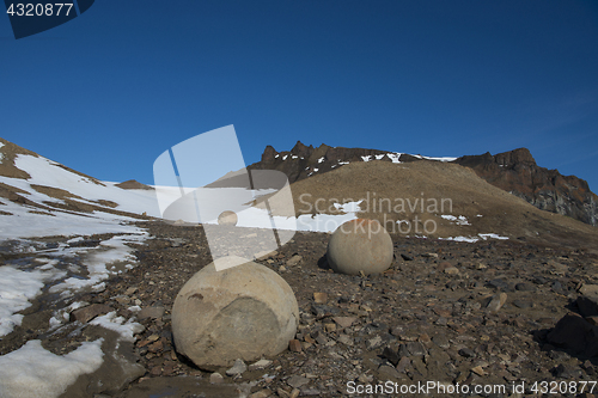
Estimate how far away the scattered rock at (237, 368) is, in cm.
484.4
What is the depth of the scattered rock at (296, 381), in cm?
464.1
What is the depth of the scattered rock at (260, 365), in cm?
496.5
